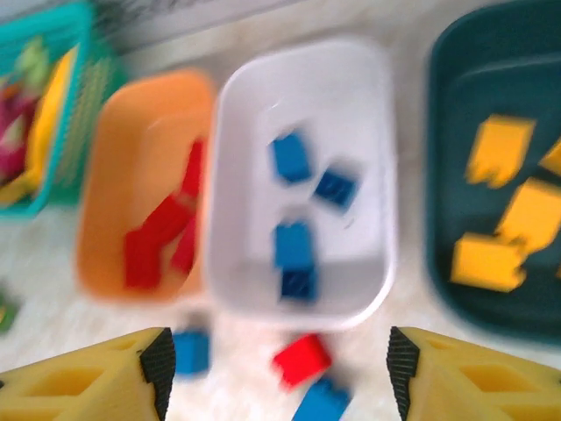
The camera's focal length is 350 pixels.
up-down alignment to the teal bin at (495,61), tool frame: 2.5 in up.
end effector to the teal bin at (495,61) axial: 10.1 in.
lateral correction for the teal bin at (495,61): Right.
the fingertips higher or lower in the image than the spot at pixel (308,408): Higher.
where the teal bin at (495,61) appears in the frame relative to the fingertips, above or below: Above.
